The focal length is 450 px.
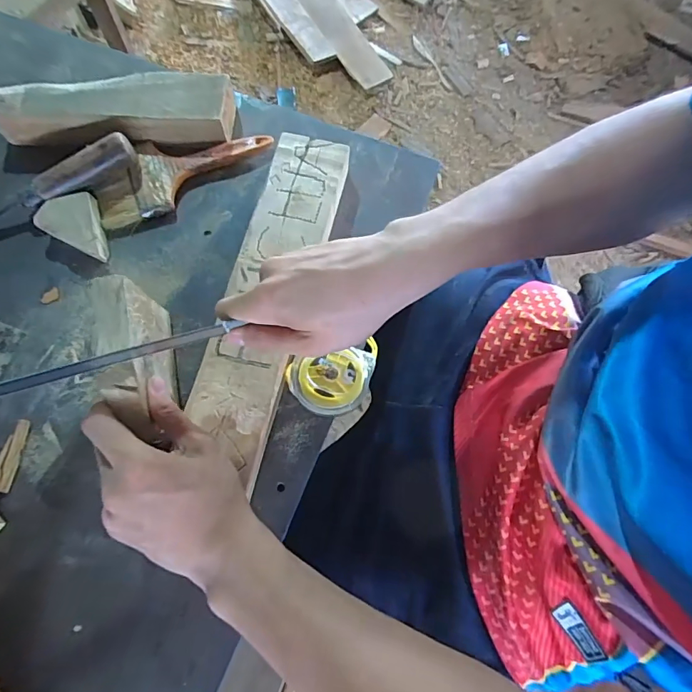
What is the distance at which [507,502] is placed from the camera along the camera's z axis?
13.71 inches

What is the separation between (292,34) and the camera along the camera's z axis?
61.88 inches

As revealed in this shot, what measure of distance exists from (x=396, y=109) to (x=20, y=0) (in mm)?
1038

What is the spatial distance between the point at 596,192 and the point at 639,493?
19.7 centimetres

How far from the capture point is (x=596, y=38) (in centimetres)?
157.2

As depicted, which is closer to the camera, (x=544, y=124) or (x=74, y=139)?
(x=74, y=139)

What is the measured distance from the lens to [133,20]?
4.982 feet

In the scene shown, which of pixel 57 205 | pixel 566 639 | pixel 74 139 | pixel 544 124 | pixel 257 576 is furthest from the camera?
pixel 544 124

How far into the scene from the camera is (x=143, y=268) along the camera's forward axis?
0.44 meters

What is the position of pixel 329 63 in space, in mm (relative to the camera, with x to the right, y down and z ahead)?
(-55, -975, 1540)

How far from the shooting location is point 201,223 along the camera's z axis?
0.46 meters

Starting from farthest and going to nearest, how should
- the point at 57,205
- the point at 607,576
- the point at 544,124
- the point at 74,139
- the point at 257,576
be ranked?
the point at 544,124, the point at 74,139, the point at 57,205, the point at 607,576, the point at 257,576

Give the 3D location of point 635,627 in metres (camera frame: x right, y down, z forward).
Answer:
(0.191, 0.186, 0.295)

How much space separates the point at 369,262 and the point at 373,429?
0.719 feet

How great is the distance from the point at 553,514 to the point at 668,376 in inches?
5.09

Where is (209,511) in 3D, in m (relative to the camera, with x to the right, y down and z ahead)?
(-0.087, 0.106, 0.286)

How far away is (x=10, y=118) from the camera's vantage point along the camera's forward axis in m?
0.45

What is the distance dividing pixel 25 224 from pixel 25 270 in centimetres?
4.9

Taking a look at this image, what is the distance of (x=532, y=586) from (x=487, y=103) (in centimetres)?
160.0

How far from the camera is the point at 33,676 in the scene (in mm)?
327

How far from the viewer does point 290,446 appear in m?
0.39

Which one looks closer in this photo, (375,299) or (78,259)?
(375,299)

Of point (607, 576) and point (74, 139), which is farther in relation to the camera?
point (74, 139)
